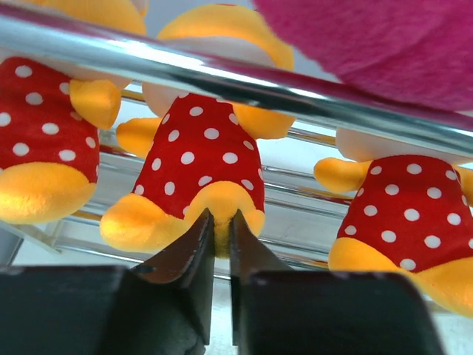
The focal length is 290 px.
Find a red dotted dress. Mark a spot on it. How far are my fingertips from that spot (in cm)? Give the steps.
Where the fingertips would meet: pixel (225, 214), depth ≈ 14.9 cm
Red dotted dress: pixel (409, 211), depth ≈ 18.3 cm
Ahead = object depth − fingertip depth = 18.3 − 14.9 = 3.4 cm
Right of the fingertips ≈ 11.6 cm
Down from the fingertips ≈ 0.2 cm
Total distance = √(ahead² + right² + down²) = √(3.4² + 11.6² + 0.2²) = 12.1 cm
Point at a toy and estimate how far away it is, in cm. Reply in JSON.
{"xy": [56, 103], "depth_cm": 17.5}
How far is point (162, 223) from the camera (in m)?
0.160
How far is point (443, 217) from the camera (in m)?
0.178
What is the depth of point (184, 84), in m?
0.066
